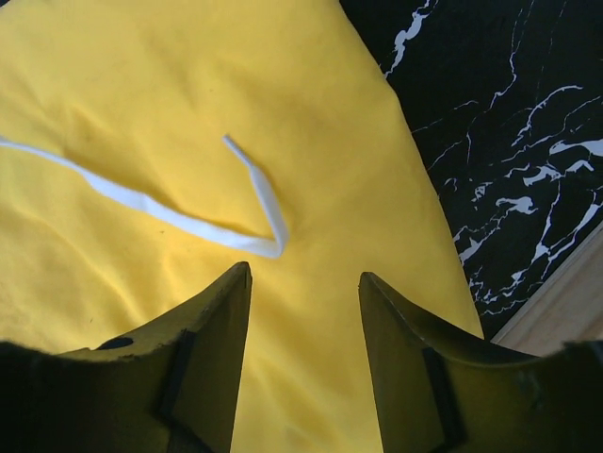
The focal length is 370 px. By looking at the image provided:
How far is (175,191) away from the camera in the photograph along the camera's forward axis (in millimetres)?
182

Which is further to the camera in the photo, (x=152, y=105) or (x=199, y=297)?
(x=152, y=105)

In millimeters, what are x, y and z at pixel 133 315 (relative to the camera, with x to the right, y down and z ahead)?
(-104, 51, 222)

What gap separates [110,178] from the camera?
0.18 metres

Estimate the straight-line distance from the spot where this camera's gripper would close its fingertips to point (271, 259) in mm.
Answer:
50

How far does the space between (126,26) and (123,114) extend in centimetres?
3.8

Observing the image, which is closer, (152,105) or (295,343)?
(152,105)

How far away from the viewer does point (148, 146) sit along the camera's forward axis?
0.18m

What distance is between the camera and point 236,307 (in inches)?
4.82

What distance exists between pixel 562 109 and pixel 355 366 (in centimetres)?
17.2

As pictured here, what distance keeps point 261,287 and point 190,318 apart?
0.11 meters

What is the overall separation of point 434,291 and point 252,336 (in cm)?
10.7

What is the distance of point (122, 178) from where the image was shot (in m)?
0.18

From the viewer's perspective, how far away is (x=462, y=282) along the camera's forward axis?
0.641 ft

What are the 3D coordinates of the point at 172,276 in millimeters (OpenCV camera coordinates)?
(-78, 27, 218)

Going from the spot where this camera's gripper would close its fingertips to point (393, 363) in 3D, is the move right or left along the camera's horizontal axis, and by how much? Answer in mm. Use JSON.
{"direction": "right", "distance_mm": 24}

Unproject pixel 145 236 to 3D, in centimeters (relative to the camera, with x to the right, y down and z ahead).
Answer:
(-8.8, 0.3, 20.3)

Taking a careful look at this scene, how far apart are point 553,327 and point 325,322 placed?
0.13m

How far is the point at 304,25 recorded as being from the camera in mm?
148

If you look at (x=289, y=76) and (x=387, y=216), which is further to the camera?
(x=387, y=216)

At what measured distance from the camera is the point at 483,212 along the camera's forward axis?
212 millimetres

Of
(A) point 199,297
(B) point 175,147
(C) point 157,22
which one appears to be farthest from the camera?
(B) point 175,147

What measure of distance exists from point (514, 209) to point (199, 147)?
0.18 metres

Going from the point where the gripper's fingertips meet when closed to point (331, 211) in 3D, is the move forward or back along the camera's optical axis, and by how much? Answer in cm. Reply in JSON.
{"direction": "forward", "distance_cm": 3.0}

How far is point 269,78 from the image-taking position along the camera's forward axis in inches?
6.24

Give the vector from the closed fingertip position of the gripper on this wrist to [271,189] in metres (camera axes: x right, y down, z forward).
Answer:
(-0.014, -0.039, 0.024)

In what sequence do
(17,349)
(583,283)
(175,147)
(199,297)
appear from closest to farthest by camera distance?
(17,349) < (199,297) < (175,147) < (583,283)
